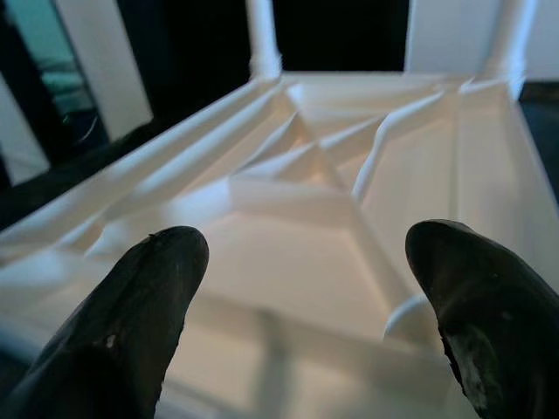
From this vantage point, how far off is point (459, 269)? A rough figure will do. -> About 8 cm.
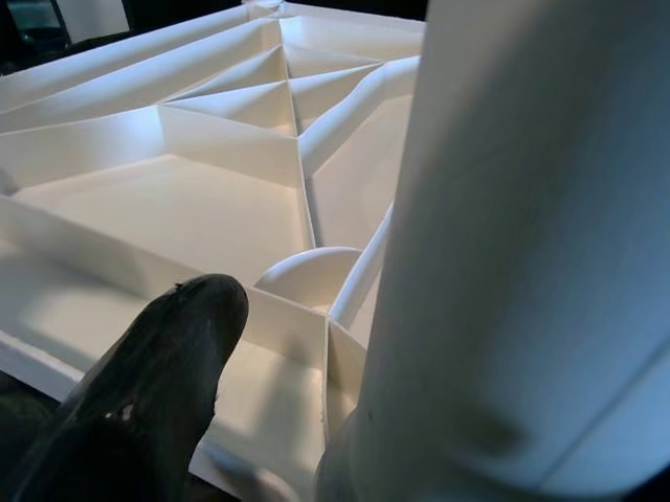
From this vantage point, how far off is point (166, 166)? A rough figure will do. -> About 25 cm.
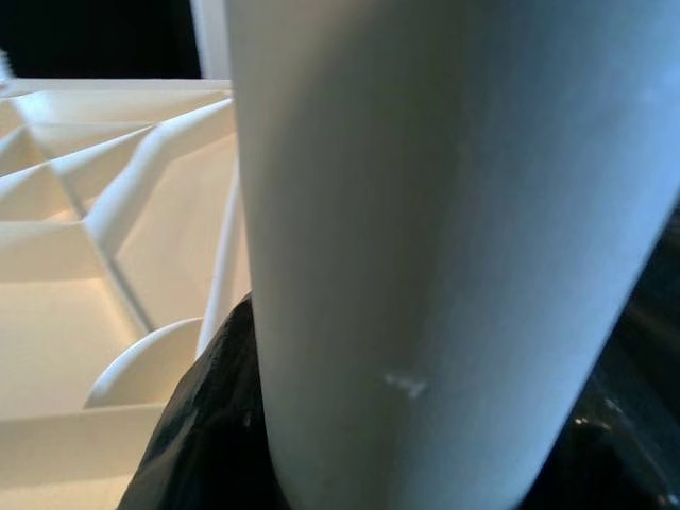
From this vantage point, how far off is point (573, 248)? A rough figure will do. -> About 5 cm.
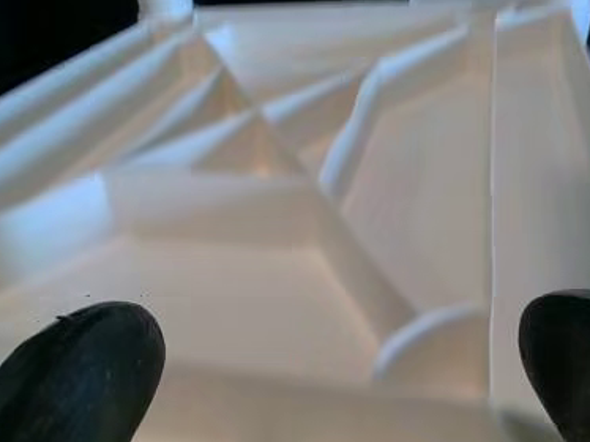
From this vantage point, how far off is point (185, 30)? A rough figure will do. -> About 51 cm.
